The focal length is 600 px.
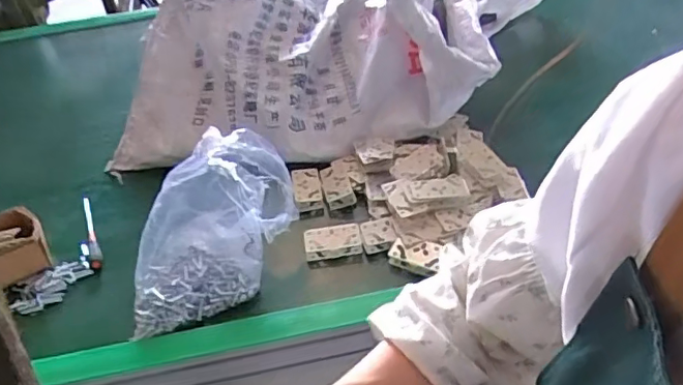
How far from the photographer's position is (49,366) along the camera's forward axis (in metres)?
0.724

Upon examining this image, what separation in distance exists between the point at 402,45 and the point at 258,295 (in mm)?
511

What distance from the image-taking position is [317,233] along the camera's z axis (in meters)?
0.836

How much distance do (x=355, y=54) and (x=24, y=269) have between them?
63.8 centimetres

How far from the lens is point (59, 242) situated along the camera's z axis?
0.887 m

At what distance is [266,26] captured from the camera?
105.0cm

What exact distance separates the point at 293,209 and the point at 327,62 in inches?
14.19

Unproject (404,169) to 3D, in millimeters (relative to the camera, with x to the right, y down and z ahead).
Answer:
(94, -35, 896)

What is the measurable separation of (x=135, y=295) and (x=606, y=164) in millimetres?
667

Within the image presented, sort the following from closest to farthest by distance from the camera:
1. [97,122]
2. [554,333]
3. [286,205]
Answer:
[554,333], [286,205], [97,122]

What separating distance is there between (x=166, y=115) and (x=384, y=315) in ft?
2.272

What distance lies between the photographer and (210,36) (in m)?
1.007

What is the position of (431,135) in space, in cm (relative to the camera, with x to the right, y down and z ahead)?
(14.8, -9.5, 98.3)

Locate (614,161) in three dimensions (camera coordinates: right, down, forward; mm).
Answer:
(114, -13, 249)

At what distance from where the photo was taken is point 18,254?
2.703 ft

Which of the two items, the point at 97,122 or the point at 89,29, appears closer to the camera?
the point at 97,122

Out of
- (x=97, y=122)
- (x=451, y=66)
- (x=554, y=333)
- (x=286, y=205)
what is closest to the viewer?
(x=554, y=333)

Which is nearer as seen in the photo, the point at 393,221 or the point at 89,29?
the point at 393,221

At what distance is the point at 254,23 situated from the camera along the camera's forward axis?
3.398 feet

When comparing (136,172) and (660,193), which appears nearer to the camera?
(660,193)

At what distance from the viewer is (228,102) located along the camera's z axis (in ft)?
3.176

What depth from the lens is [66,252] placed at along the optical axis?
0.888m

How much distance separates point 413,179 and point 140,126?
49.2cm
